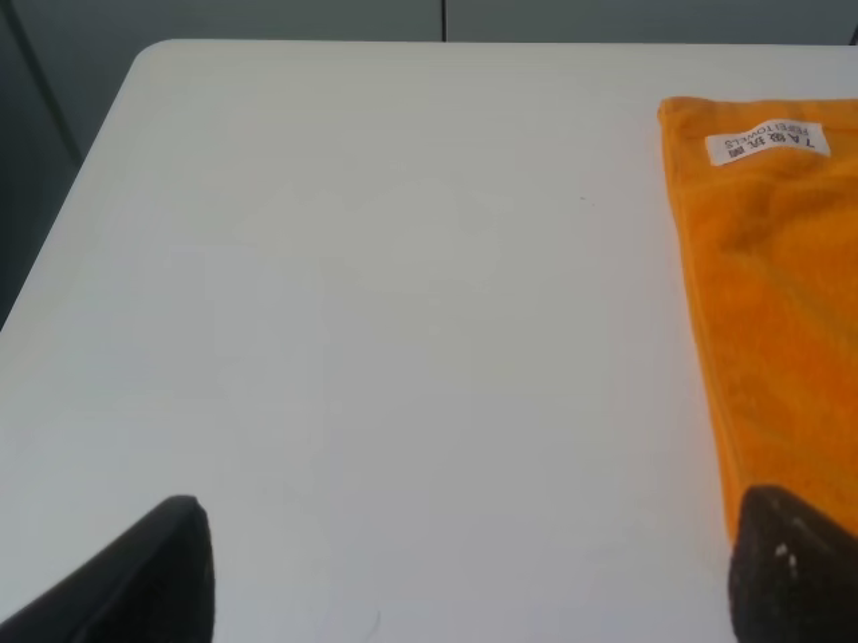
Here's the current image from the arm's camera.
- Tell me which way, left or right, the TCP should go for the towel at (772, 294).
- Should be right.
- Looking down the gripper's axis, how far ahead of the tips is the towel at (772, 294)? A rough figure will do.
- Around 0.32 m to go.
